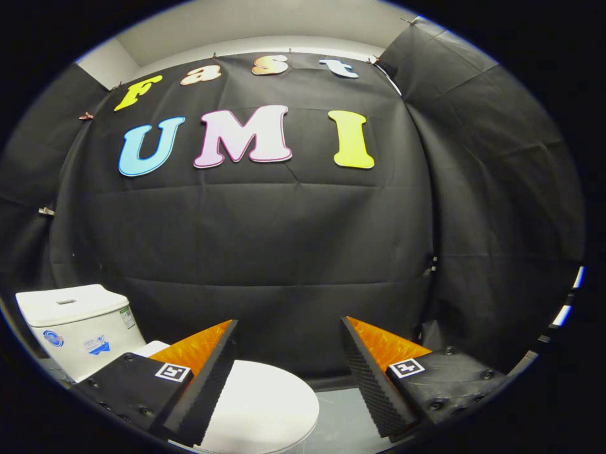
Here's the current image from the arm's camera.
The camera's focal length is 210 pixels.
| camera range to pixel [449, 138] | 0.58m |
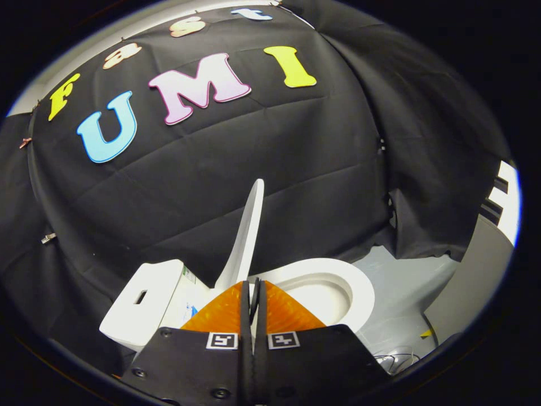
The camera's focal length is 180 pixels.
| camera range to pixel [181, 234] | 0.71m |
